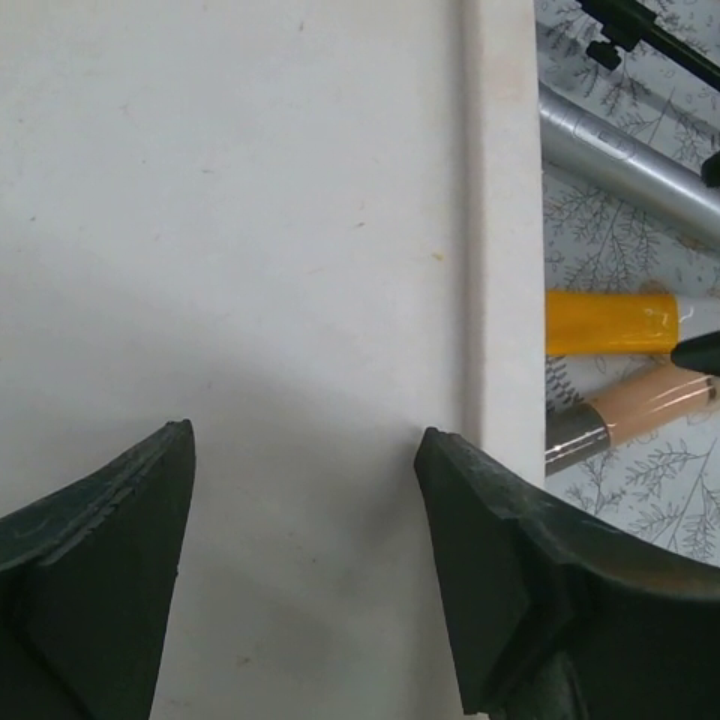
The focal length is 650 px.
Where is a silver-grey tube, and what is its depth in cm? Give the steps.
Position in the image: (591, 149)
Edge pixels: (644, 208), (671, 160)
Apparent size = √((671 - 644)² + (208 - 160)²) = 55 px
Real size ≈ 3.1 cm
Depth = focal length × real size / apparent size = 650 × 3.1 / 55 = 36.6 cm
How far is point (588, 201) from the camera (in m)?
0.410
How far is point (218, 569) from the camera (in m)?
0.151
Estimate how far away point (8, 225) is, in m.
0.159
